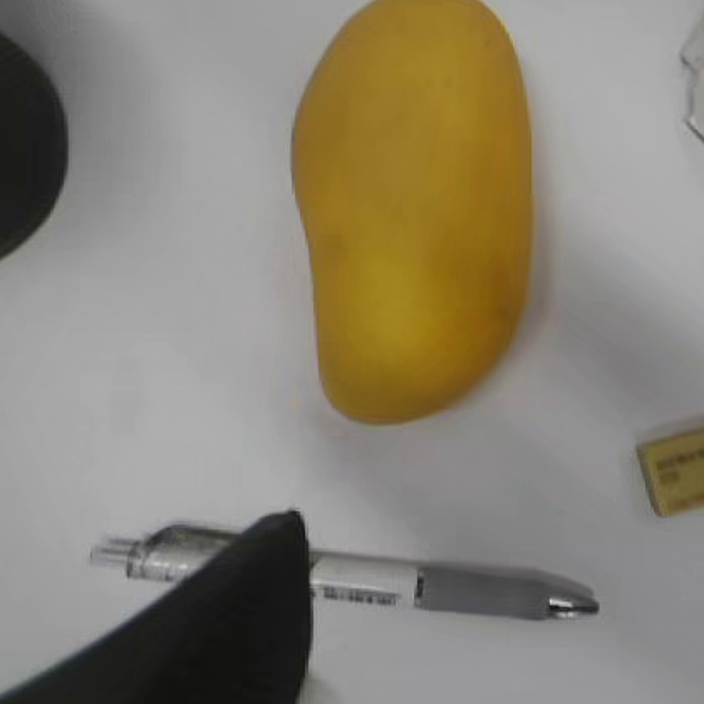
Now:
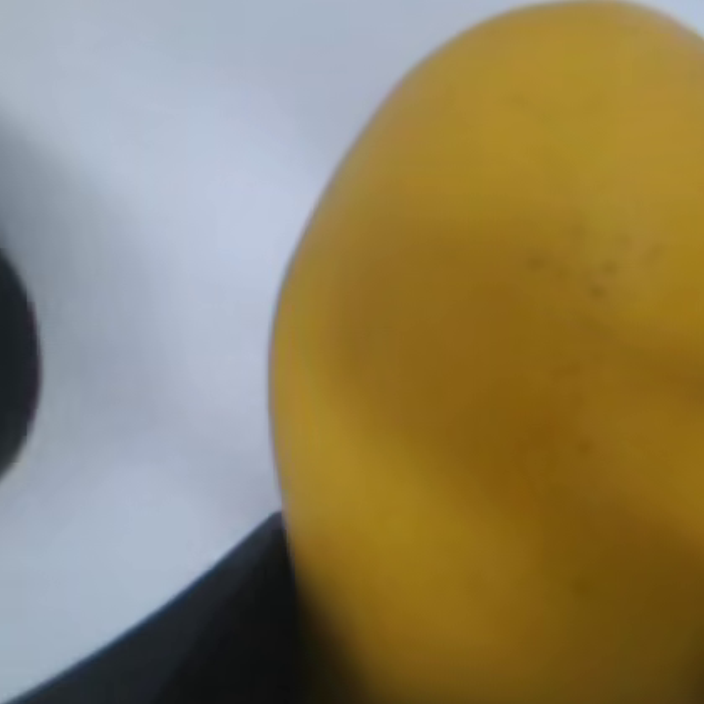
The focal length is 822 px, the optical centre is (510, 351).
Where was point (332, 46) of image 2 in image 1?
out of view
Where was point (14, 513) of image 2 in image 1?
[70, 254]
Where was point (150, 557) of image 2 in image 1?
[167, 288]
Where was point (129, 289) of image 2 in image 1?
[154, 99]
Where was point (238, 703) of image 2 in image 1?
on the gripper
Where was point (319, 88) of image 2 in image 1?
out of view
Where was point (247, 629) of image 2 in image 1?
on the gripper
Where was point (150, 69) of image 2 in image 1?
out of view
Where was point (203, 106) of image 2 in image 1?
out of view
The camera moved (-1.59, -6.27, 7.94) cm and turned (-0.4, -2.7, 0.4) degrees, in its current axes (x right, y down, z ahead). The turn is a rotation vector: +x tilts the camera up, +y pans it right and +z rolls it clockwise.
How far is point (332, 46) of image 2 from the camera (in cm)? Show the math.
In image 1: out of view, so can't triangulate
Estimated depth: about 17.1 cm
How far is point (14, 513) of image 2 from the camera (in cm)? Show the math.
In image 1: (70, 254)
Lens distortion: small
Without the rotation = (70, 254) rotated by (0.4, 2.7, -0.4) degrees = (118, 253)
Disparity in y = 253 - 513 = -260 px
Pixels from centre = 253 - 351 = -98 px
Depth = (focal length * move down - pixels from centre * move ahead) / disparity = (822 * (-6.27) - (-98) * 7.94) / (-260) = (-5153.94 - (-778.12)) / (-260) = -4375.82 / (-260) = 16.8 cm
